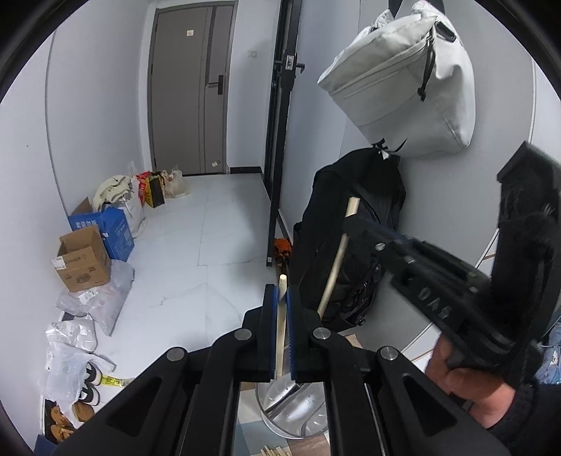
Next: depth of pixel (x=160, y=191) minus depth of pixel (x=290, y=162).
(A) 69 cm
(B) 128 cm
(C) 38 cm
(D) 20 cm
C
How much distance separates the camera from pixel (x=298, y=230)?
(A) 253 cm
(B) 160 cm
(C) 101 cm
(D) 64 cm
D
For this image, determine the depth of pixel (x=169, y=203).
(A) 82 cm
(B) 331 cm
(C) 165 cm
C
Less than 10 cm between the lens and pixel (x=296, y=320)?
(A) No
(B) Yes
B
